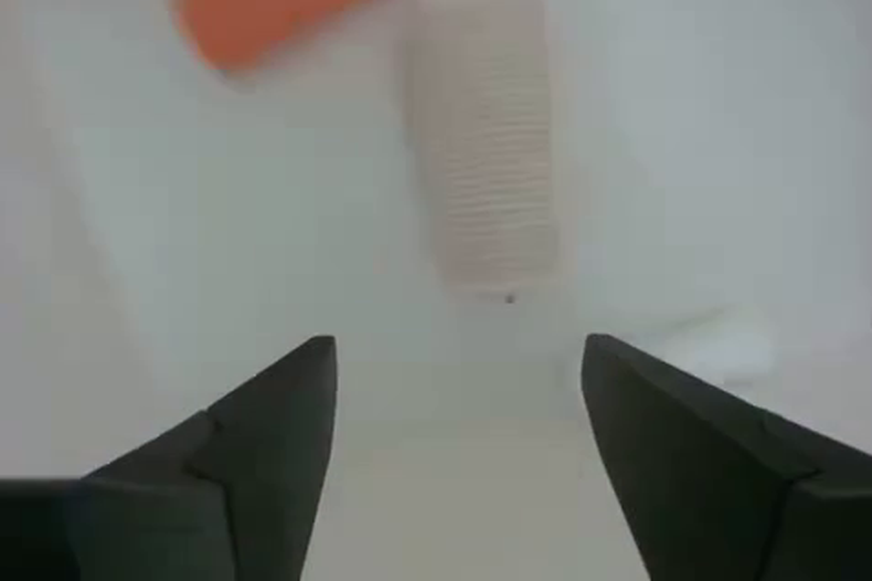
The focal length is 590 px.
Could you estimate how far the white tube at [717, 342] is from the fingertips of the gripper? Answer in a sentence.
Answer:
From the fingertips, the distance to the white tube at [717, 342] comes to 18.8 centimetres.
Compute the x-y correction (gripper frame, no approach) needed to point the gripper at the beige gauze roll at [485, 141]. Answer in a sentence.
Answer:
For a straight-on approach to the beige gauze roll at [485, 141], shift the end effector 2.0 centimetres to the right and 1.7 centimetres up.
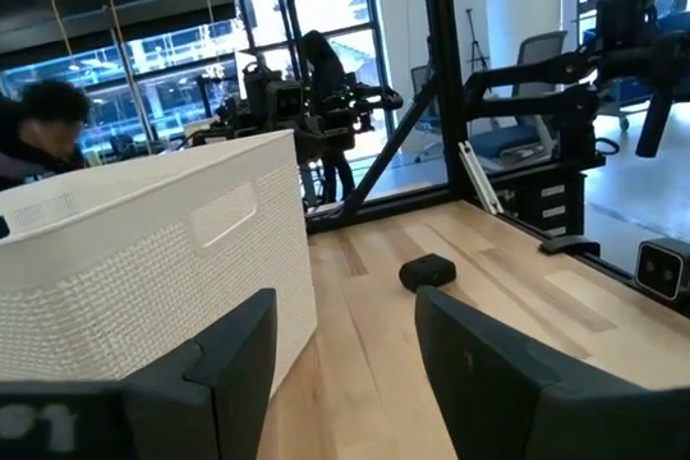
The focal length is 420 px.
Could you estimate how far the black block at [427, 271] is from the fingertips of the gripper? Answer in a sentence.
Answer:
From the fingertips, the distance to the black block at [427, 271] comes to 41.1 centimetres.
